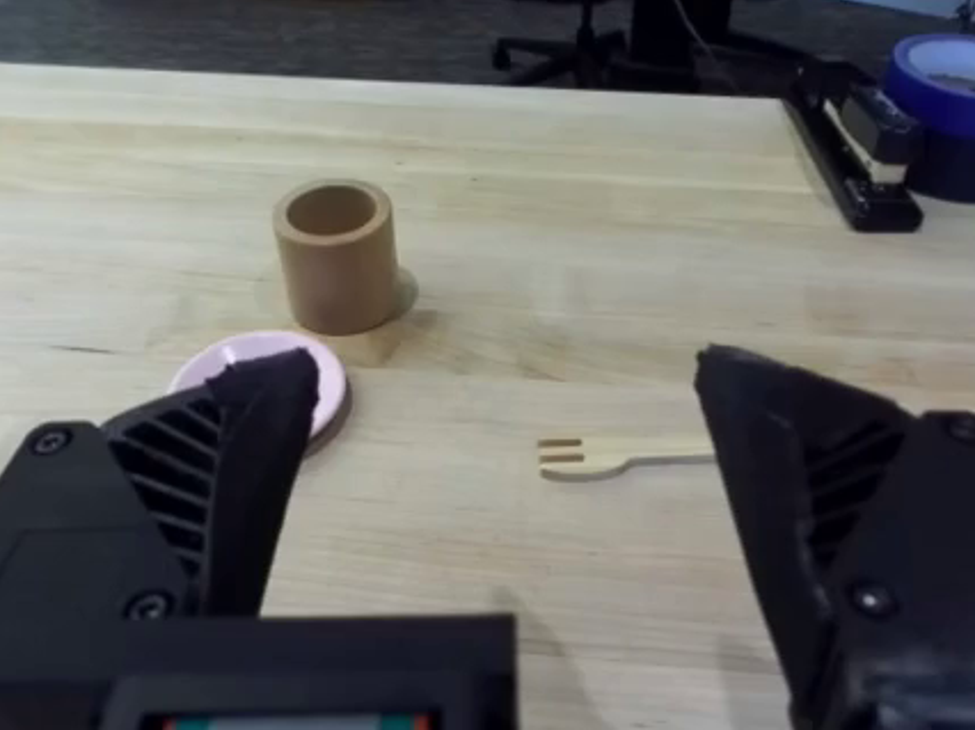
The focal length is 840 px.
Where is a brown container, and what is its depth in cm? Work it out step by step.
Pixel: (333, 216)
Edges: (329, 182), (345, 333)
Size in the image = sqrt((345 - 329)^2 + (333 - 182)^2) = 152 px
Physical size ≈ 7.7 cm
Depth = focal length * physical size / size in the image = 840 * 7.7 / 152 = 42.6 cm
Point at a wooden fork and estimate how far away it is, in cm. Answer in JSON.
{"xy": [575, 458], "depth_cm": 36.1}
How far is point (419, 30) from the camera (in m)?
2.947
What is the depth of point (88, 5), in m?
3.144
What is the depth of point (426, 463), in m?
0.362
